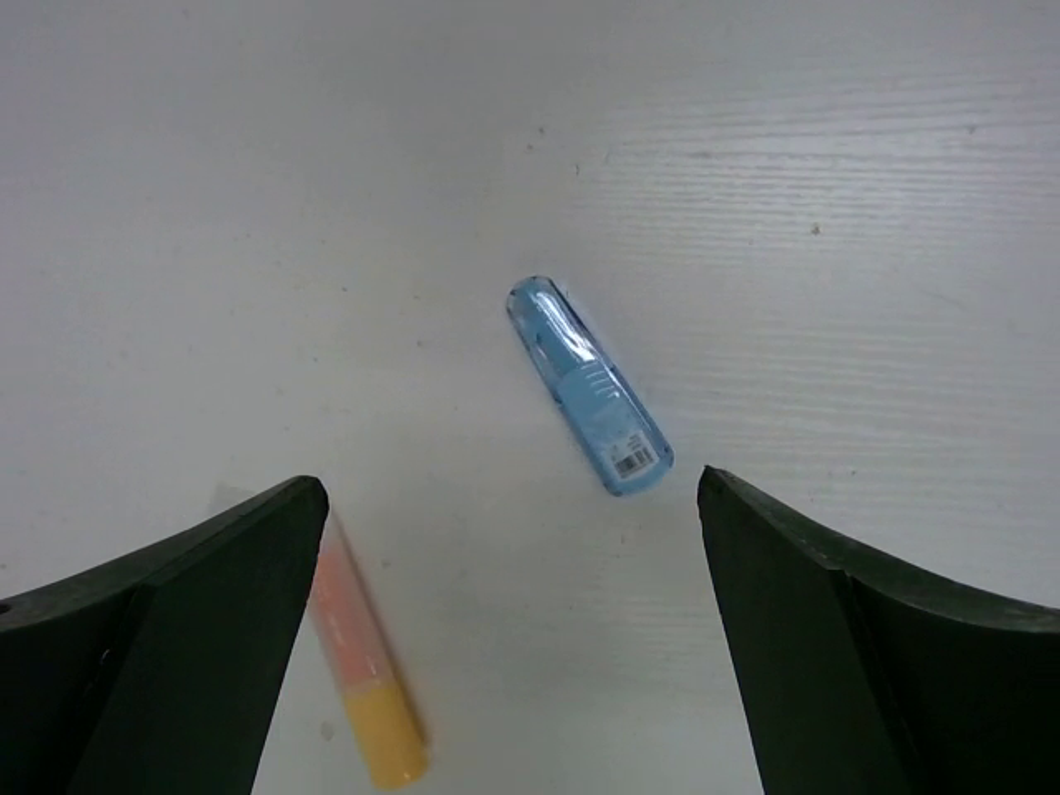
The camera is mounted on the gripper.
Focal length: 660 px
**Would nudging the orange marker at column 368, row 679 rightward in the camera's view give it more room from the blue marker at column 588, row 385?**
no

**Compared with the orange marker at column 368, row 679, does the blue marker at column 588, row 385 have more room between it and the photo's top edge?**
no

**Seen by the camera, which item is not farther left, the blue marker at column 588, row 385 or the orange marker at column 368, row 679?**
the blue marker

